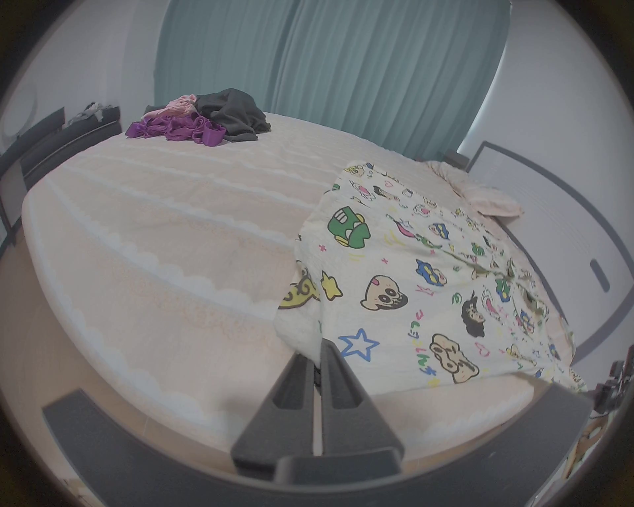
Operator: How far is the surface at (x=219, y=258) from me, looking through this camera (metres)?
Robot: Approx. 0.130 m
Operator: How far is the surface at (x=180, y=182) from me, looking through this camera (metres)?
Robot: Approx. 0.191 m
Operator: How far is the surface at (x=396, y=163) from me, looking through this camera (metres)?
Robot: Approx. 0.688 m
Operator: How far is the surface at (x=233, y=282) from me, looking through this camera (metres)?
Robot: Approx. 0.120 m
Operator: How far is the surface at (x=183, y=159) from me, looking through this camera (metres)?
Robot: Approx. 0.242 m
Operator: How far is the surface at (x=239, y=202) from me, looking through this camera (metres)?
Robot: Approx. 0.190 m
